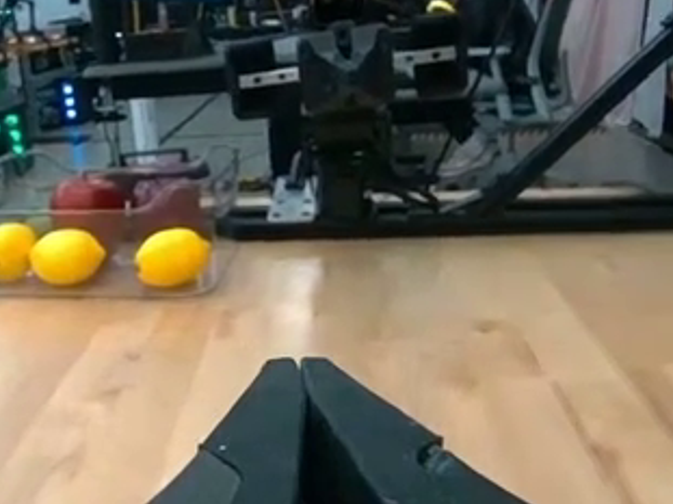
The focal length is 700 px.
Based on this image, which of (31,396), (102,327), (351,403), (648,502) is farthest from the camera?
(102,327)

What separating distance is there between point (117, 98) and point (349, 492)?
54.46 inches

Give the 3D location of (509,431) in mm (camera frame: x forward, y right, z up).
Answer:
(420, 98, -105)

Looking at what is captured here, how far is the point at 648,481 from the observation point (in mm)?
379

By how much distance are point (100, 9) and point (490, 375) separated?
3.531 ft

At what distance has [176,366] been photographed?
49.2 cm

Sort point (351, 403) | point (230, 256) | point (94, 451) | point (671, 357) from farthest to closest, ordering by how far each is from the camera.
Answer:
point (230, 256), point (671, 357), point (94, 451), point (351, 403)

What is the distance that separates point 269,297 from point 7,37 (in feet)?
17.16

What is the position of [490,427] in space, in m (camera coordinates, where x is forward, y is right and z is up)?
(0.425, 0.089, -0.103)

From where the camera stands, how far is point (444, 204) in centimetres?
80.2

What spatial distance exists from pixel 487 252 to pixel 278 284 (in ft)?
0.71

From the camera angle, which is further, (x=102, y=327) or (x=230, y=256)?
(x=230, y=256)

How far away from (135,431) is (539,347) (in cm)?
29.1

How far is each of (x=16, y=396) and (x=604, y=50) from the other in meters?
4.68

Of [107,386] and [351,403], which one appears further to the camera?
[107,386]

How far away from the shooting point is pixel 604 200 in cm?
81.4

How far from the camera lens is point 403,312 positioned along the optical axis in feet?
1.90

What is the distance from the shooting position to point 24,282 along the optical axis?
63.3 cm

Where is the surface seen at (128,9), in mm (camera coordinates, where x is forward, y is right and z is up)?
(1330, -402, 469)

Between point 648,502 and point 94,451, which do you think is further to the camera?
point 94,451

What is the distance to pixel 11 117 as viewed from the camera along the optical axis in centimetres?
486.0

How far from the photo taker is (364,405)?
8.7cm

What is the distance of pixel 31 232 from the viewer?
0.63m
